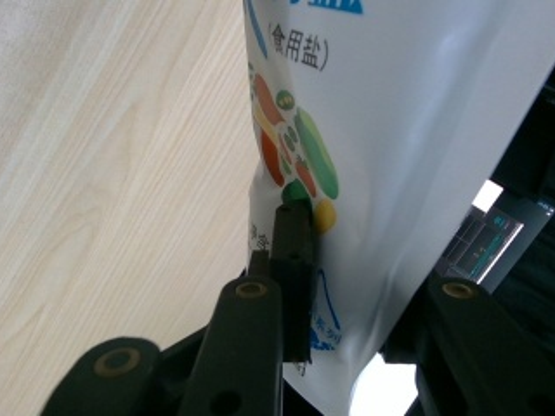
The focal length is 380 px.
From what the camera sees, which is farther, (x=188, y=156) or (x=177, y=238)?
(x=177, y=238)

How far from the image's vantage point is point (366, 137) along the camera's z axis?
0.235 ft

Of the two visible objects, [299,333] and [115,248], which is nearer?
[299,333]

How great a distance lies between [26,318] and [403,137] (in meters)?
0.291

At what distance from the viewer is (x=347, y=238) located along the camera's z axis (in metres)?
0.082

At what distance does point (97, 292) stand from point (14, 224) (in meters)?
0.116

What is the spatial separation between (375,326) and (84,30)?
7.33 inches

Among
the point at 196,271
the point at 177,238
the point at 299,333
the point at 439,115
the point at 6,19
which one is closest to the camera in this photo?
the point at 439,115

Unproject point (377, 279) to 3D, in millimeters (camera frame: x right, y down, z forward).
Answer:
(21, 15, 80)

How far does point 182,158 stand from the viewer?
300 millimetres

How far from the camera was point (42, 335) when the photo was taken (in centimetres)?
29.1

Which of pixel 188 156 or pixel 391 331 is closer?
pixel 391 331

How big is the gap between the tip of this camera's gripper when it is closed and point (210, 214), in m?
0.294

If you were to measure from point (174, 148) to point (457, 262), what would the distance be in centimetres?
122.4

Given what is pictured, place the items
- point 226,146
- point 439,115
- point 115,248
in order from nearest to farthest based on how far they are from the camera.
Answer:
point 439,115 → point 115,248 → point 226,146

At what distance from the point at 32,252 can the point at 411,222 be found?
0.240 meters

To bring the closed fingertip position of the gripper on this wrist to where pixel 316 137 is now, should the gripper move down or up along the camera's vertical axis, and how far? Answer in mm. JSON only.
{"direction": "up", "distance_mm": 22}

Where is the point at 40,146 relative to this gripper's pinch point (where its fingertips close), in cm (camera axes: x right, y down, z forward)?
(-13.7, -3.8, 8.8)

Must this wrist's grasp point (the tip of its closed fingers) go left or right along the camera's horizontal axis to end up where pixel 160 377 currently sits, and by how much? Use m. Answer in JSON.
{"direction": "left", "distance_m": 0.034}

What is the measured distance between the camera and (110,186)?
0.254 metres

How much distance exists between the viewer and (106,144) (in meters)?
0.233

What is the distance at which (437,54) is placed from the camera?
0.059 metres

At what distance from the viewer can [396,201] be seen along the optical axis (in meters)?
0.071

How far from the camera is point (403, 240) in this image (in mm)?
74

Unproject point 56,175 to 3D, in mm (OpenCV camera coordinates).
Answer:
(-123, -18, 217)

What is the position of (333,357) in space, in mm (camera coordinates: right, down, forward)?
(14, 37, 93)

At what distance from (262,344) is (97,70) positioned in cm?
19.1
